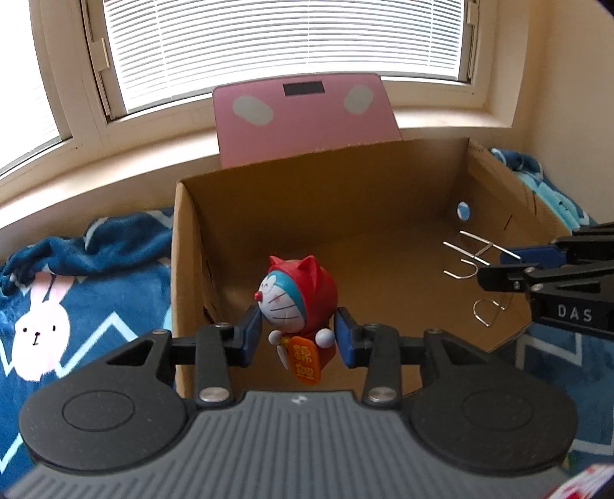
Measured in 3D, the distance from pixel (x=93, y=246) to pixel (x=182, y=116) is 24.4 cm.
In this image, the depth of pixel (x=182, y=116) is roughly 39.5 cm.
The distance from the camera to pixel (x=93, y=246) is 34.8 cm.
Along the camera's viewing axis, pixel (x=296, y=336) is 13.8 cm out.
